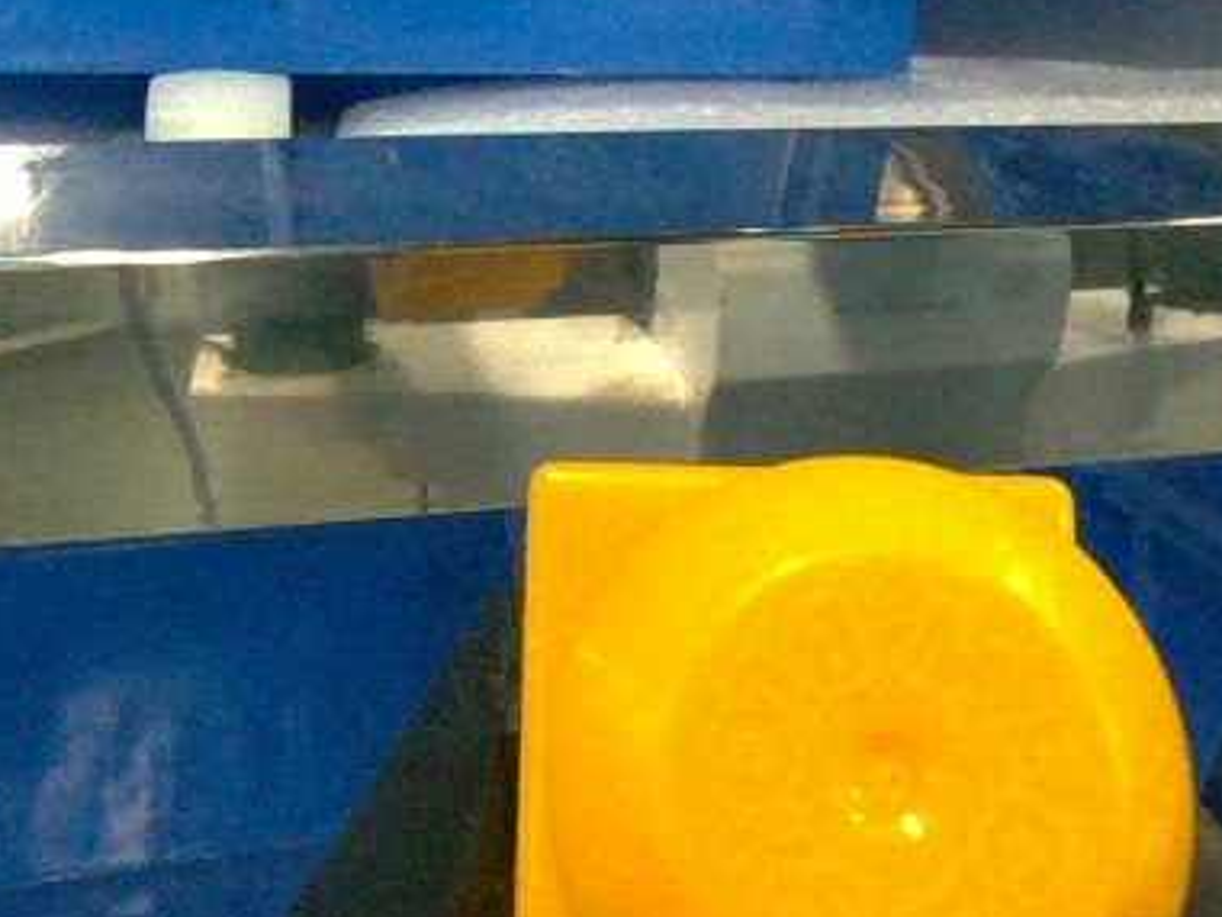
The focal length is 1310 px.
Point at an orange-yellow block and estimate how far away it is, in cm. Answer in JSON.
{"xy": [857, 815], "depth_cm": 6.1}
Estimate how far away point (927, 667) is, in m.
0.06
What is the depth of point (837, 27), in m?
0.24
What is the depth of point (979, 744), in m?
0.06
